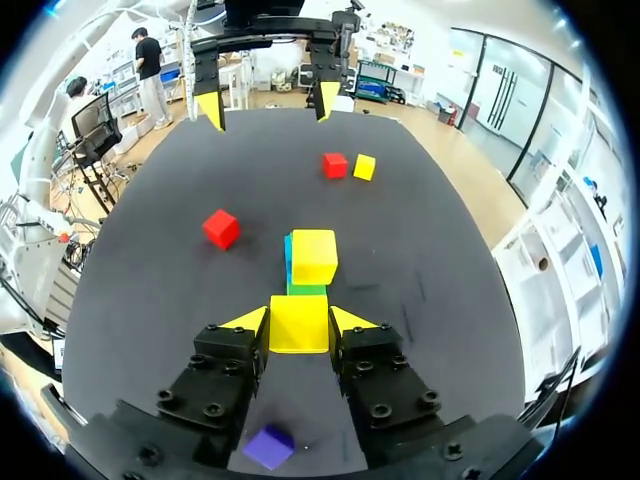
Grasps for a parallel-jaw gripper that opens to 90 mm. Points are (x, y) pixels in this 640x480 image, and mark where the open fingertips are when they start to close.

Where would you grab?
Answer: [[202, 255], [241, 213]]

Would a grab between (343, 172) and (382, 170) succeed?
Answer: No

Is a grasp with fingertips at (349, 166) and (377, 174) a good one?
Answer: Yes

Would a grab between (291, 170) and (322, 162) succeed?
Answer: No

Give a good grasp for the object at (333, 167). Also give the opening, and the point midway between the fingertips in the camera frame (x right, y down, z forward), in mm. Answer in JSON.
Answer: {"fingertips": [[315, 165], [351, 172]], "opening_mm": 61, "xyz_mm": [44, -107, 338]}

